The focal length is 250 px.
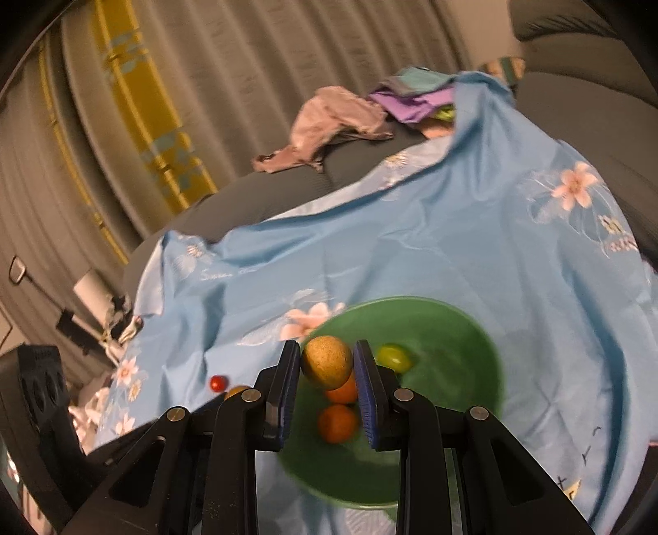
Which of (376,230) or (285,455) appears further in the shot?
(376,230)

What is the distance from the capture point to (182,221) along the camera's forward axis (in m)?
0.646

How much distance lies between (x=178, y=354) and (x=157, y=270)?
332mm

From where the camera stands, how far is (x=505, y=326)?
25.1 centimetres

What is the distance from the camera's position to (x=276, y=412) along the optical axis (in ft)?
0.237

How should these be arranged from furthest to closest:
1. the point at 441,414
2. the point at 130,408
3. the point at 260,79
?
the point at 260,79, the point at 130,408, the point at 441,414

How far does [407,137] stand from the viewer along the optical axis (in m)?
0.540

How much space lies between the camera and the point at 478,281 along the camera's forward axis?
1.066 ft

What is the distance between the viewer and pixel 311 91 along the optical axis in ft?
2.733

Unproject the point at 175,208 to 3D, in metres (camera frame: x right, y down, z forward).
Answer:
(-0.696, -0.341, 0.975)

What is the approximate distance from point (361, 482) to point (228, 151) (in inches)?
43.84

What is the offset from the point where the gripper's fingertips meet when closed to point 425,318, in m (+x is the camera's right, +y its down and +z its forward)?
(0.101, 0.001, 0.120)

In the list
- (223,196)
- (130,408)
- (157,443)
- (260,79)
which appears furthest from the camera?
(260,79)

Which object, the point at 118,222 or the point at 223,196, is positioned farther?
the point at 118,222

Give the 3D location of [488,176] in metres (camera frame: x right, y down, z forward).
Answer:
(0.359, -0.237, 0.450)

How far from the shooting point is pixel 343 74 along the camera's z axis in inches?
31.42

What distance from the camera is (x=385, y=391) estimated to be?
0.082 metres

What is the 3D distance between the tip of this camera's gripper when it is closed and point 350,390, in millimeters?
143

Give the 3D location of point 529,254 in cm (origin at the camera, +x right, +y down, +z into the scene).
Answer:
(32.2, -4.5, 31.1)

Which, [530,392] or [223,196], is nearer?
[530,392]

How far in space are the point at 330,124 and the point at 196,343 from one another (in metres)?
0.553

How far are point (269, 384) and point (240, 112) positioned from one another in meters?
1.079

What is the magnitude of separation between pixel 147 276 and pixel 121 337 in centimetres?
26.3

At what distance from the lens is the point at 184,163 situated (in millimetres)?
879

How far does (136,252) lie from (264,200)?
53.5cm

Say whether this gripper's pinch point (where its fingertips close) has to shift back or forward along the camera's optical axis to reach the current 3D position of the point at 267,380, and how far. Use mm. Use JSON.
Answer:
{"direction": "back", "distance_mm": 38}

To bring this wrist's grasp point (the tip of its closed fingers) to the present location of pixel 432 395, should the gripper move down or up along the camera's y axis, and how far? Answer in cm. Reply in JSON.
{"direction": "down", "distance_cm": 8.1}
